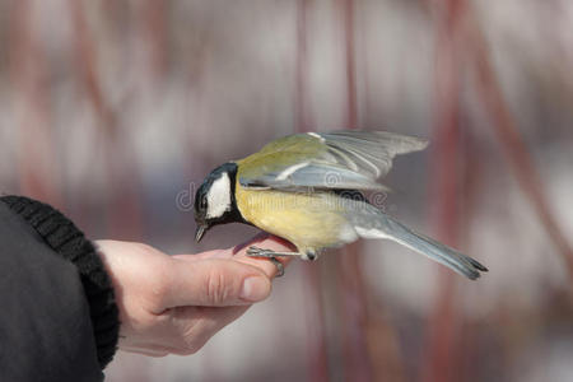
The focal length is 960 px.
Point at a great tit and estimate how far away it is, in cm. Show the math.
Location: (317, 195)
Edges: (203, 182), (485, 269)
Size in the image = √((485 − 203)² + (269 − 182)²) = 295 px
True size ≈ 12.7 cm
Depth = focal length × true size / size in the image = 960 × 12.7 / 295 = 41.3 cm
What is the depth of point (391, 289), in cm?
52.3
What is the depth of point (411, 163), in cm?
52.1
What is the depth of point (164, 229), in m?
0.555
